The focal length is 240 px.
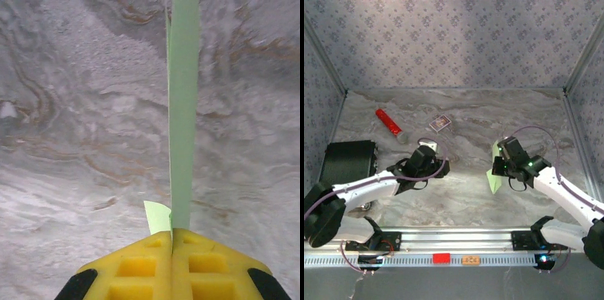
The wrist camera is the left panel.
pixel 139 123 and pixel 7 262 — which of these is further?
pixel 7 262

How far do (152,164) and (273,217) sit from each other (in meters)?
0.105

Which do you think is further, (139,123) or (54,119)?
(54,119)

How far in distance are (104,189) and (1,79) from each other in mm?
170

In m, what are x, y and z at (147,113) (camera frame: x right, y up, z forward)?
(-0.002, 0.032, 0.216)

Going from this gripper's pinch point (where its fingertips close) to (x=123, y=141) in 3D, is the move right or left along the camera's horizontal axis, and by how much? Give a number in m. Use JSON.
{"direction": "left", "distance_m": 0.032}

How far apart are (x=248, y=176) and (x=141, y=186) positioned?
9.0cm

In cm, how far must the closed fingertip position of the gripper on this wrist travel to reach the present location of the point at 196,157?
11.5

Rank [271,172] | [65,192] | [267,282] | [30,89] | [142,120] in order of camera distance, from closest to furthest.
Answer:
[267,282] < [271,172] < [142,120] < [65,192] < [30,89]

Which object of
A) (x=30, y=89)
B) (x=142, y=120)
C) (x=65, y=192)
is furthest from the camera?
(x=30, y=89)

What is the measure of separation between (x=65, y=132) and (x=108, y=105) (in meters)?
0.051

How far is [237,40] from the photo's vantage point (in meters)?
0.194

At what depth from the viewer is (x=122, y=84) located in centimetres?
22.6

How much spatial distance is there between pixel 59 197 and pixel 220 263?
203 mm

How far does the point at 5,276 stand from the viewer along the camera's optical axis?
255 millimetres

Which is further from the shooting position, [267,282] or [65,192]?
[65,192]

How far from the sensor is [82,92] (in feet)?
0.786

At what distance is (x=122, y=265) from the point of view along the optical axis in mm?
71

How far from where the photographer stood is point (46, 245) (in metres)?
0.242

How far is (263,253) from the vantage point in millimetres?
178

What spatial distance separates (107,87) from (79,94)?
1.19 inches

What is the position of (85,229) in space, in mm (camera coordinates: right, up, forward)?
(-59, -73, 229)

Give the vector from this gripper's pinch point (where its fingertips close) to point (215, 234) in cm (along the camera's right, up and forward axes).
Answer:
(4.4, -3.2, 9.8)

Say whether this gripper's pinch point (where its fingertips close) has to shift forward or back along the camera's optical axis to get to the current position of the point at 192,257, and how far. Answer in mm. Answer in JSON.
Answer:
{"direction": "back", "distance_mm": 23}

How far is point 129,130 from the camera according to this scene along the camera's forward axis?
0.725 feet

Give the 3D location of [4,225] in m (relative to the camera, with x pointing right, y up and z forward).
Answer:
(-0.149, -0.077, 0.260)

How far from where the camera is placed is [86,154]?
23.4 cm
